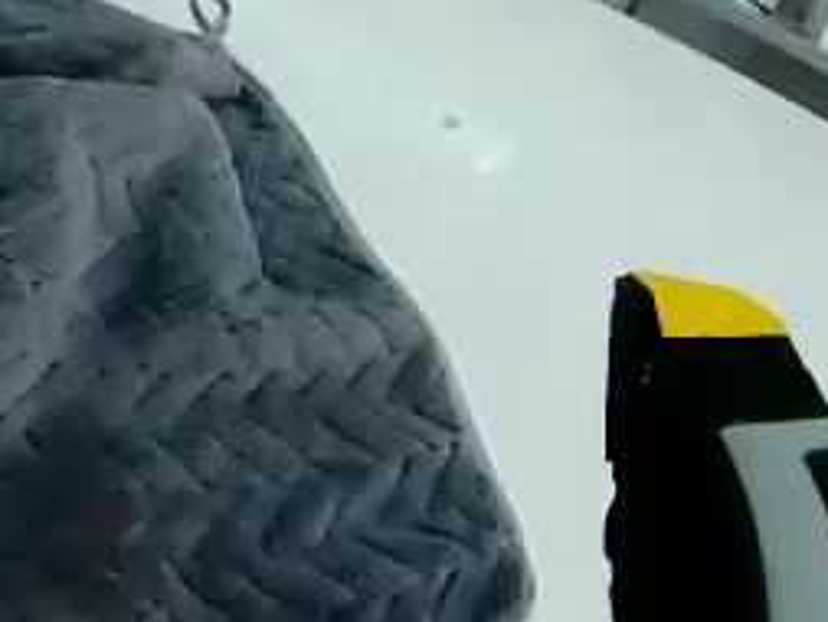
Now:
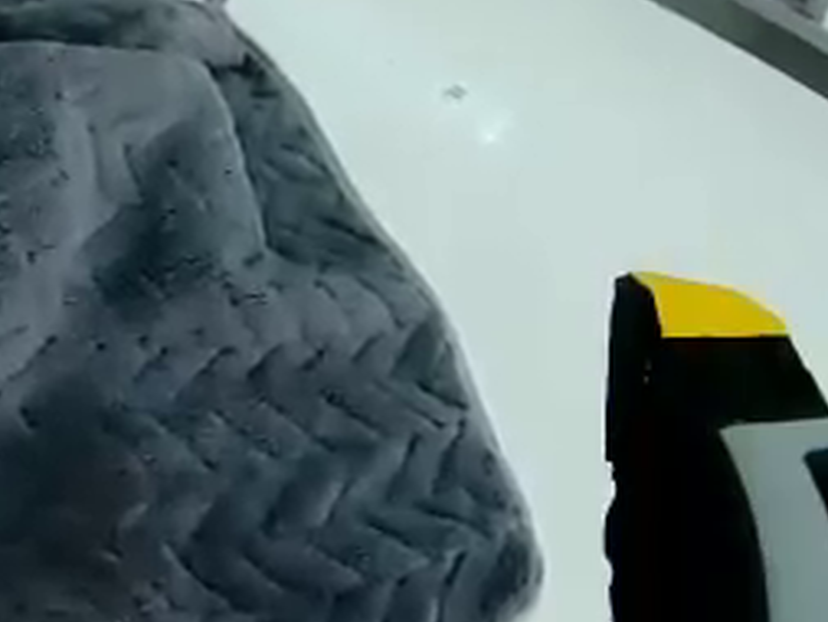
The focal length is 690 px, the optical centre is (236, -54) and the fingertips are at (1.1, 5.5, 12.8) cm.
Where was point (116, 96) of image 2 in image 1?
[116, 131]
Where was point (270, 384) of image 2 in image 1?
[266, 408]
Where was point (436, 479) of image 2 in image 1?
[430, 500]
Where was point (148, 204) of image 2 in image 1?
[148, 234]
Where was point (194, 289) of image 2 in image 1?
[192, 317]
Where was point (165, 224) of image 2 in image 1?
[164, 253]
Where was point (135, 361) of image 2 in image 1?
[136, 386]
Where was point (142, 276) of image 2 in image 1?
[142, 304]
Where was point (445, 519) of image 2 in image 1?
[438, 538]
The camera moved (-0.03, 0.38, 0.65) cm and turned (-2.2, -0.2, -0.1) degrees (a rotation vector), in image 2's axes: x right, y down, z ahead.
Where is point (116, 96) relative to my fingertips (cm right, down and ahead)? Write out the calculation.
Match in image 1: (116, 131)
Lens distortion: small
With the camera's turn undone = (116, 131) rotated by (2.2, 0.2, 0.1) degrees = (119, 103)
Shift in y = 103 − 96 = 7 px, too small to triangulate
Estimated depth ≈ 22.6 cm
Right of the camera ≈ -4.1 cm
Down from the camera ≈ 5.1 cm
From the fingertips = (right, down, depth) − fingertips = (-4.1, 5.1, 22.6) − (1.1, 5.5, 12.8) = (-5.2, -0.4, 9.8) cm
Is that point where the fingertips would close? no
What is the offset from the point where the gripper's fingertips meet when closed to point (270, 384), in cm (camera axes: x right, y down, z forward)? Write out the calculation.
Match in image 1: (266, 408)
Lens distortion: too large to triangulate
Estimated depth ≈ 18.2 cm
Right of the camera ≈ 1.0 cm
Down from the camera ≈ 13.5 cm
From the fingertips = (right, down, depth) − fingertips = (1.0, 13.5, 18.2) − (1.1, 5.5, 12.8) = (-0.1, 8.0, 5.4) cm
Is that point where the fingertips would close? no
